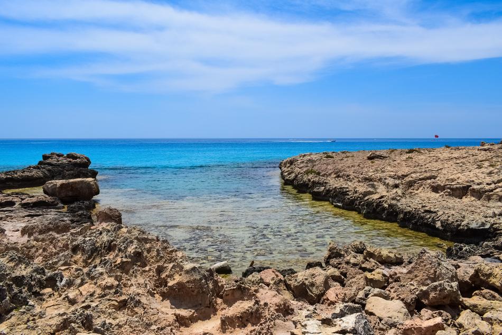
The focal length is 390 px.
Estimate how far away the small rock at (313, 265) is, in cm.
835.2
